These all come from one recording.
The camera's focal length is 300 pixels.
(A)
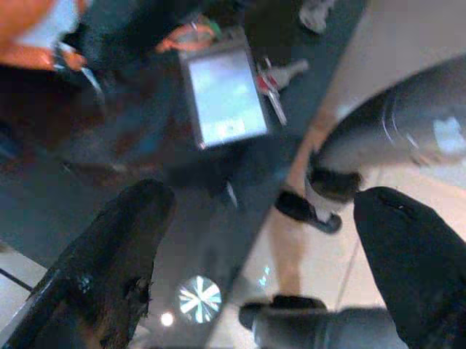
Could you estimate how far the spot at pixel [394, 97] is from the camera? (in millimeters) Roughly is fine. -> 310 mm
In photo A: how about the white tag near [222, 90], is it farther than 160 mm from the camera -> yes
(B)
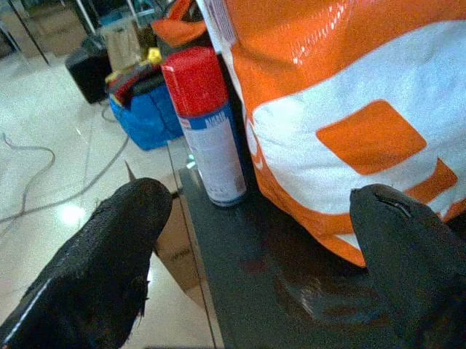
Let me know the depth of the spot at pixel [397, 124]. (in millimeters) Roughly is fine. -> 204 mm
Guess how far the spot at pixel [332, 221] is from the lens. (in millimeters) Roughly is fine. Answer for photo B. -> 273 mm
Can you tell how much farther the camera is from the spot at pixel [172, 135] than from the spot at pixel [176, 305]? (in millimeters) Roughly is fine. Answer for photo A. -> 35 mm
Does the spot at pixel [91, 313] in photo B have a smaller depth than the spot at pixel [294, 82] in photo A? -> yes
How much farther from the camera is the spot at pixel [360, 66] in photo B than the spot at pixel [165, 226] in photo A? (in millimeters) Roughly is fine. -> 87 mm
